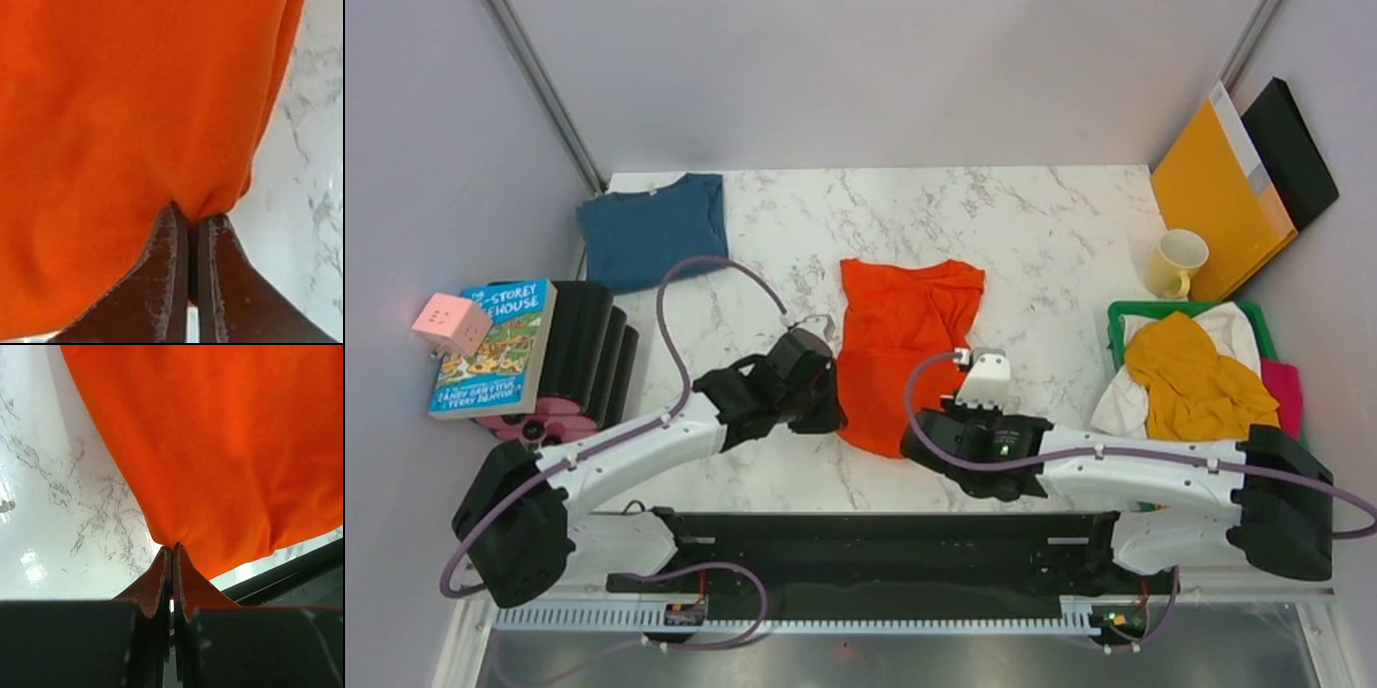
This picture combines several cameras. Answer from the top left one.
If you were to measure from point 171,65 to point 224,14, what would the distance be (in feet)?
0.075

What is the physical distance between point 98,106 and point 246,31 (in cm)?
5.3

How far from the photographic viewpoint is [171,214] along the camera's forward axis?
0.141 metres

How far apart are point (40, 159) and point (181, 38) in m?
0.058

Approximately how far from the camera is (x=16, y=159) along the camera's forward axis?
0.695 feet

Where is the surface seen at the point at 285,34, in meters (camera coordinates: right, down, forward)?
(0.037, -0.044, 0.213)

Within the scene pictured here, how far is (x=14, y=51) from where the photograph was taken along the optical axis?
8.69 inches

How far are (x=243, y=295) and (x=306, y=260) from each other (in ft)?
0.465

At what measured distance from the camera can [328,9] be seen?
0.744 feet

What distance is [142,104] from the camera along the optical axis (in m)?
0.204

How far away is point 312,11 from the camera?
0.745 feet

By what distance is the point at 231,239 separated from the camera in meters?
0.124

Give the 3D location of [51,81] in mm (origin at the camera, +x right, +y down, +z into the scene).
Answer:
(-39, -30, 218)

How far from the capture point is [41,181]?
205 mm

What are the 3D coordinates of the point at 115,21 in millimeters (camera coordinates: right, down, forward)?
(-18, -50, 219)

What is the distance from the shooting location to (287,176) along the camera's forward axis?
23.2 centimetres
